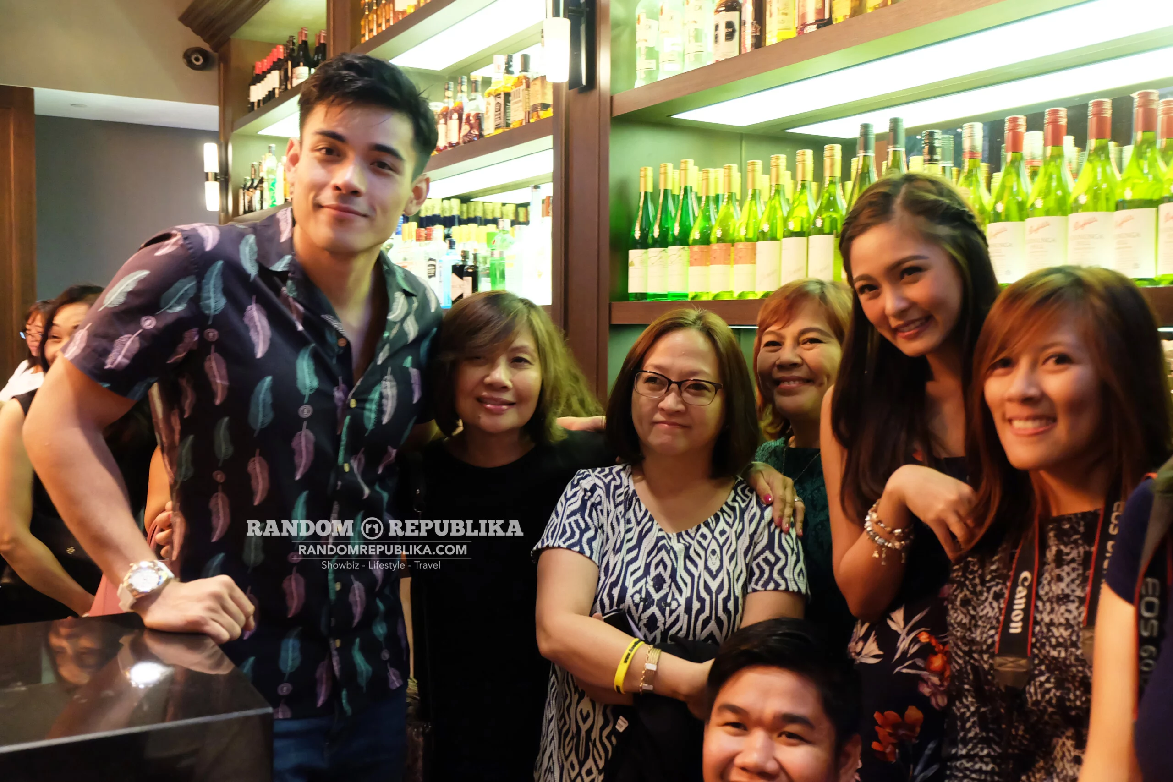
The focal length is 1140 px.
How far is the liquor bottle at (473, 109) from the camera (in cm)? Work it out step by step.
Edge pixels: (479, 76), (467, 142)
Real size: about 22.2 cm
Size in pixels = sqrt((479 - 467)^2 + (142 - 76)^2) = 67 px
Depth = focal length * real size / size in pixels = 1140 * 22.2 / 67 = 377.7 cm
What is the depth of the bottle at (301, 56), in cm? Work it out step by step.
Edge pixels: (301, 28), (301, 82)
Real size: about 25.3 cm
Size in pixels = 82 - 28 = 54 px
Depth = focal length * real size / size in pixels = 1140 * 25.3 / 54 = 534.1 cm
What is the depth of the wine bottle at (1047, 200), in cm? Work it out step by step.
Edge pixels: (1054, 107), (1044, 267)
Real size: about 26.5 cm
Size in pixels = sqrt((1054 - 1044)^2 + (267 - 107)^2) = 160 px
Depth = focal length * real size / size in pixels = 1140 * 26.5 / 160 = 188.8 cm
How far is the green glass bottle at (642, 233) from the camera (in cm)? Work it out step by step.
Edge pixels: (647, 166), (635, 300)
Real size: about 33.4 cm
Size in pixels = sqrt((647 - 635)^2 + (300 - 166)^2) = 135 px
Depth = focal length * real size / size in pixels = 1140 * 33.4 / 135 = 282.0 cm
